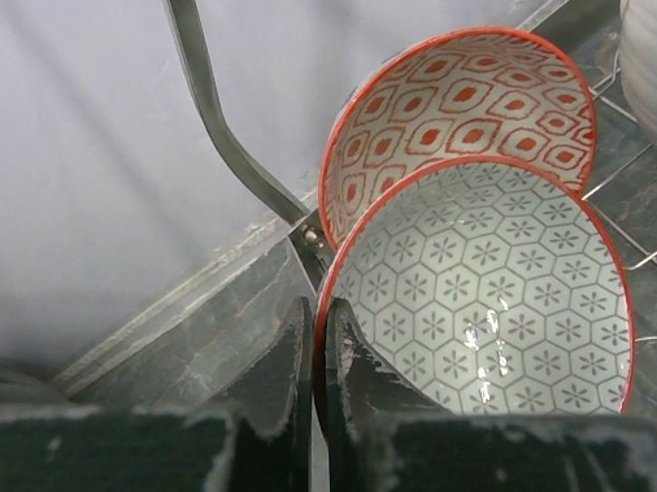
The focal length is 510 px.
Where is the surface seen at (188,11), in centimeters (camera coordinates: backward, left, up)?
(-17.6, 4.9, 8.2)

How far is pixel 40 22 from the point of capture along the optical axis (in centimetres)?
23.5

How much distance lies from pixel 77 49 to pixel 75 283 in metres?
0.17

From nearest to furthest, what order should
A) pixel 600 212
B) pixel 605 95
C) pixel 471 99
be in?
pixel 471 99 → pixel 600 212 → pixel 605 95

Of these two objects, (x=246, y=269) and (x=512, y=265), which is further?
(x=246, y=269)

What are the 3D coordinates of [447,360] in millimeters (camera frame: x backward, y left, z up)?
(-171, -40, -39)

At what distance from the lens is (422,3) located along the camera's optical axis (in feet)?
0.96

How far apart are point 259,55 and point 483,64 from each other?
12.8 cm

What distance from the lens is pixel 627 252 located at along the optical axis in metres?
0.24

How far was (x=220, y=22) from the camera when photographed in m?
0.26

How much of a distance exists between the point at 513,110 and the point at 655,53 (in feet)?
0.24

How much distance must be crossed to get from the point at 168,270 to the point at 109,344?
0.09 m

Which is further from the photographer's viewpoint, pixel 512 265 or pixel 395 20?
pixel 395 20

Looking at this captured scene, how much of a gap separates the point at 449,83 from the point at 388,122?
0.107 ft

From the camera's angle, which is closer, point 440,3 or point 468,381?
point 468,381

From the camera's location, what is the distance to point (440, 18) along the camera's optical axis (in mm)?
304

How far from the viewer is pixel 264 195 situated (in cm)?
24.4

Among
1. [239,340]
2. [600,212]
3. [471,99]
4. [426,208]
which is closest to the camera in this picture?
[426,208]

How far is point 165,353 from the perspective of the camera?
1.269 ft

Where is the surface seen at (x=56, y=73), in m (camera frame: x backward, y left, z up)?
(-0.253, 0.137, 0.087)

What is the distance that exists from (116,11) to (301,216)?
5.25 inches

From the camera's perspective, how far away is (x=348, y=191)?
0.712 ft

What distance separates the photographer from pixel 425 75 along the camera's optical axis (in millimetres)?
204
